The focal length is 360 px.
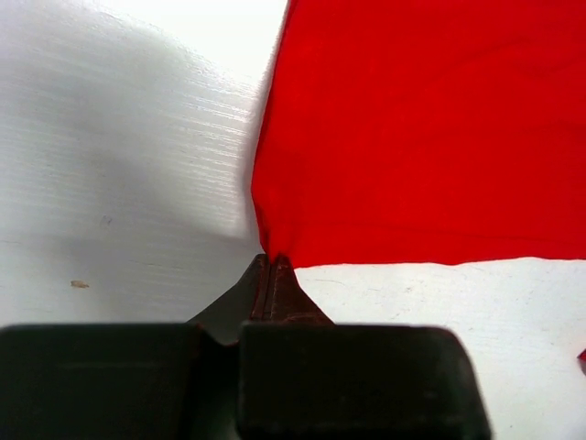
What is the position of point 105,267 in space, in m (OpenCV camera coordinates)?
(-0.070, 0.017, 0.138)

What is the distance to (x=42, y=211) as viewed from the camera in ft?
0.401

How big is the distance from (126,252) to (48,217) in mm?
29

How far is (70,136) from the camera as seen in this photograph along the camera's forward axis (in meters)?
0.115

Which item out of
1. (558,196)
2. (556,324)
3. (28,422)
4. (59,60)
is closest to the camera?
(28,422)

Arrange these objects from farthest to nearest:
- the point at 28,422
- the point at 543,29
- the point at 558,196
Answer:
the point at 558,196, the point at 543,29, the point at 28,422

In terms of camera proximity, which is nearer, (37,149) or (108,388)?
(108,388)

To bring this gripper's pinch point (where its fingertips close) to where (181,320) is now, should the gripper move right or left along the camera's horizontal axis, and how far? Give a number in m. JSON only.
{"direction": "left", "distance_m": 0.041}

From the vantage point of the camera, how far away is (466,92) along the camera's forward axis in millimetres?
153

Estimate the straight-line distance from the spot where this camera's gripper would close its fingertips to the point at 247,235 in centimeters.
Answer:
1.6

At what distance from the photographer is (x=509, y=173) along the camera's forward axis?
0.599 feet

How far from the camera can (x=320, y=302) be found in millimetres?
181

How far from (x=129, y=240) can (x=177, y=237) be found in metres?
0.017

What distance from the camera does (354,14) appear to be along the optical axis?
0.406 feet

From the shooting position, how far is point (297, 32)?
121 mm

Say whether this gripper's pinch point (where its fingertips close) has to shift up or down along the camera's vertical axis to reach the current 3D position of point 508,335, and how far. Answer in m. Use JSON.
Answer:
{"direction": "down", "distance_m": 0.062}

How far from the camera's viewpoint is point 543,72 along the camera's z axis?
160 mm

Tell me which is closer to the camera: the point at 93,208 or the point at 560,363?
the point at 93,208

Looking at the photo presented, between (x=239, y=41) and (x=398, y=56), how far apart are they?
6.1 cm

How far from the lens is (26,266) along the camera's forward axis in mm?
129

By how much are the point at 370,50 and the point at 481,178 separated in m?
0.091

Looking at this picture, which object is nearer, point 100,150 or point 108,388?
point 108,388

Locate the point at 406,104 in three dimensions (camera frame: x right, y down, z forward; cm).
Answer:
(5.0, -4.9, 14.8)

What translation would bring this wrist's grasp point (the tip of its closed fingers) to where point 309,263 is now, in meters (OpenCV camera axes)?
(0.016, 0.002, 0.018)

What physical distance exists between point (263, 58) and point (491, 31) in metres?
0.095

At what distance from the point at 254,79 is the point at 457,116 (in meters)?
0.093

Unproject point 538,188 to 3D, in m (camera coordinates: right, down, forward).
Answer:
(0.137, -0.019, 0.193)
